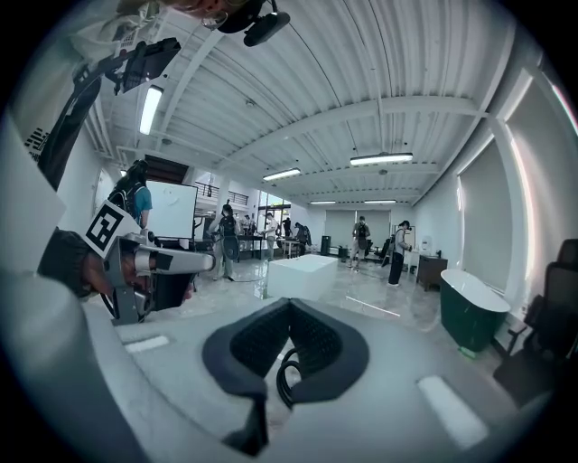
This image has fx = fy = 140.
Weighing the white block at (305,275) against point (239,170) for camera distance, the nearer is the white block at (305,275).
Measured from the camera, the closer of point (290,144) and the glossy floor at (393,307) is the glossy floor at (393,307).
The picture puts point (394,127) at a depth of 1.60 metres.
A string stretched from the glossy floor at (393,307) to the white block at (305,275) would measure 1.63 metres.
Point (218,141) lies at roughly 2.50 metres from the camera.
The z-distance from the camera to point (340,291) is 2.47 metres.
